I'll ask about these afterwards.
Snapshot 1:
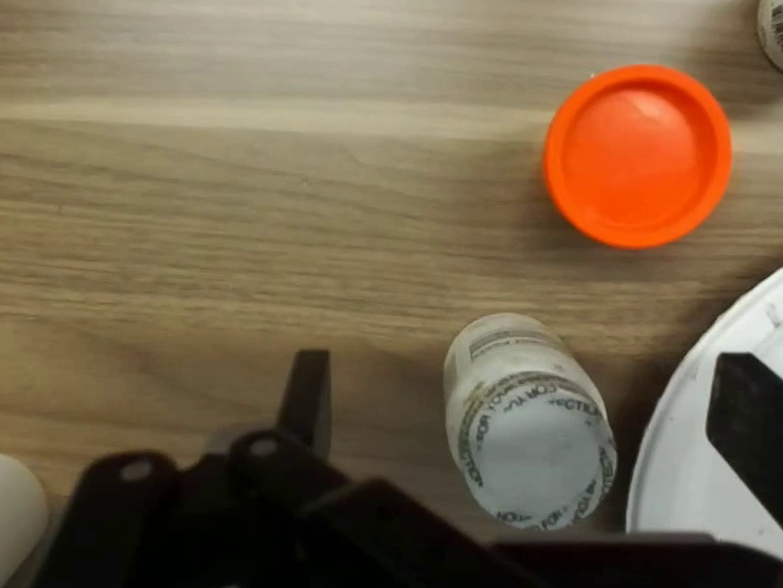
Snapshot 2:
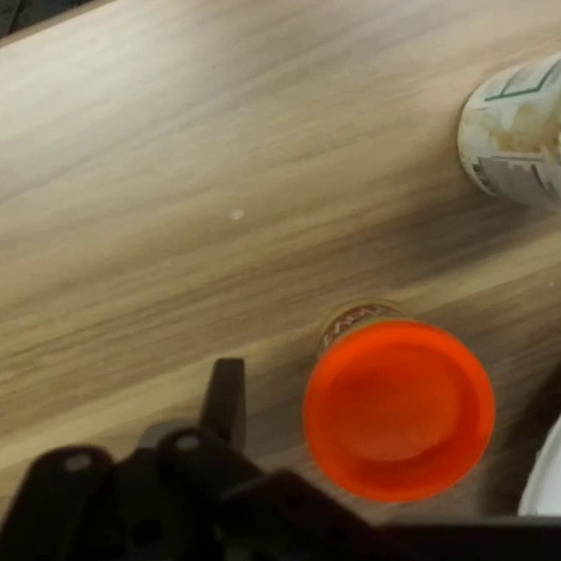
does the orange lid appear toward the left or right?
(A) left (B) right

B

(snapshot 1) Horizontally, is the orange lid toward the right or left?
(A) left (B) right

B

